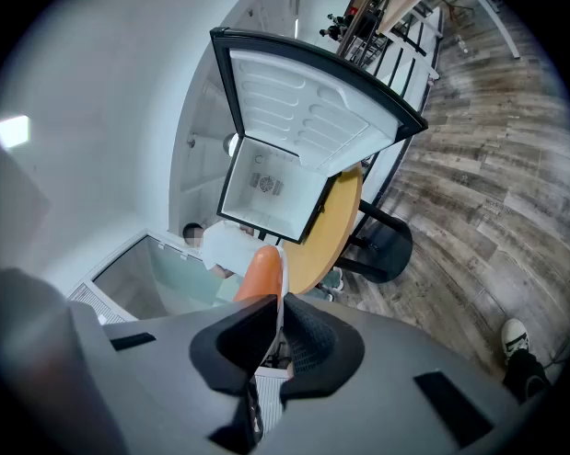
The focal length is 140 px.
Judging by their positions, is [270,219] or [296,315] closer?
[296,315]

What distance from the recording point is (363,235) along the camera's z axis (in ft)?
4.226

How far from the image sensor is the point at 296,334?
0.085 meters

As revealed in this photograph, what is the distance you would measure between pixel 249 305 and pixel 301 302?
3.6cm

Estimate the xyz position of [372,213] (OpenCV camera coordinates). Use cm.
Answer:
(59.7, -9.3, 85.8)

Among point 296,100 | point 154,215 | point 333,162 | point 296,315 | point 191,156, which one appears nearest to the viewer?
point 296,315

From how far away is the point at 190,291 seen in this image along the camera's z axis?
66.38 inches

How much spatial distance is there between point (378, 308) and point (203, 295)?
6.820ft

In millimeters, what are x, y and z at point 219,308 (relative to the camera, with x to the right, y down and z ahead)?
(-40, 50, 74)

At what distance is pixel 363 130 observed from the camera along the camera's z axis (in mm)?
264

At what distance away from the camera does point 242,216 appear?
0.688 meters

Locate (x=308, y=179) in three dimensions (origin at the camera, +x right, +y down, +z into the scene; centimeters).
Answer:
(13.8, -28.5, 79.7)

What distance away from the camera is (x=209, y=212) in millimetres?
3464

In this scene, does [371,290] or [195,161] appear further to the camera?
[195,161]

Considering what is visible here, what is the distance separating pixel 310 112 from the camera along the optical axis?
28.6 centimetres

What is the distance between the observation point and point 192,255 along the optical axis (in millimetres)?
1440

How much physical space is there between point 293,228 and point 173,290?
2238mm

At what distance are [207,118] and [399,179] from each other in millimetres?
3624

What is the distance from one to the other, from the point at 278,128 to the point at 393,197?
1176mm

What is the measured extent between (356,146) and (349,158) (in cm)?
5.0

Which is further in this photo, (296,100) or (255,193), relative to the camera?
(255,193)

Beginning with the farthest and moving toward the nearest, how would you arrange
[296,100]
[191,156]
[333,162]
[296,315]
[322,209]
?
[191,156], [322,209], [333,162], [296,100], [296,315]

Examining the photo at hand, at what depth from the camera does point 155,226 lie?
1.427 metres
